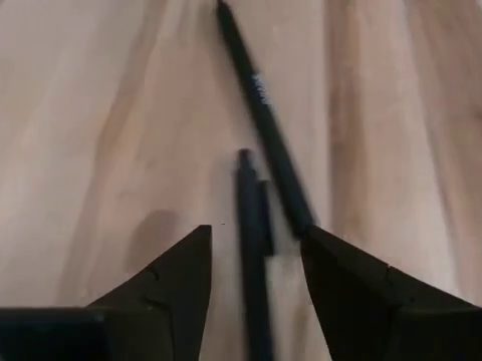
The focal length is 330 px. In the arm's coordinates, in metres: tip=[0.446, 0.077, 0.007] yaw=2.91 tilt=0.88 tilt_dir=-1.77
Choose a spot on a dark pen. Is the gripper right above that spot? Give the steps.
Dark pen: pixel (297, 211)
Spot straight below the gripper: (260, 245)
Gap right in the picture ≈ 0.014 m
Gap up in the picture ≈ 0.011 m
Picture right, in the arm's axes = (cos(yaw), sin(yaw)) = (cos(2.91), sin(2.91)) = (-0.973, 0.230)
Picture up, in the arm's axes = (-sin(yaw), cos(yaw)) = (-0.230, -0.973)
Move = gap right × picture right + gap up × picture up = 0.014 × (-0.973, 0.230) + 0.011 × (-0.230, -0.973) = (-0.016, -0.007) m
New position = tip + move = (0.446, 0.077) + (-0.016, -0.007) = (0.430, 0.070) m
Distance to move = √((-0.016)² + (-0.007)²) = 0.017 m
Lined up (within 0.02 m)? 0.017 < 0.02, so yes
